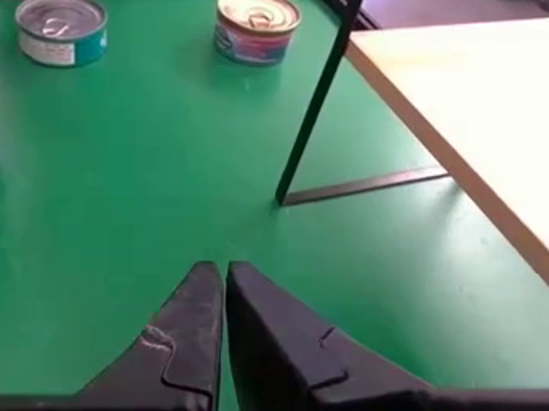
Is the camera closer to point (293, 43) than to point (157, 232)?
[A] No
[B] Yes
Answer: A
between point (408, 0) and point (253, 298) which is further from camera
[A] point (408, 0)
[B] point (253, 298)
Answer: A
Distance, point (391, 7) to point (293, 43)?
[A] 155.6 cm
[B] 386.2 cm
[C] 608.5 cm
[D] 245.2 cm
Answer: D
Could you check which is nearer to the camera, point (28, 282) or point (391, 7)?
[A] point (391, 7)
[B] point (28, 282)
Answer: B
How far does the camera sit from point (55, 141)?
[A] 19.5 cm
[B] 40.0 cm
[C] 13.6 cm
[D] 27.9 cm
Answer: B
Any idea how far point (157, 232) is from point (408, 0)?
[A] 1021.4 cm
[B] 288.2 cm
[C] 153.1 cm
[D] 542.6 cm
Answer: B
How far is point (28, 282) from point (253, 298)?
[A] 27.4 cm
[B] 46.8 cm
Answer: A
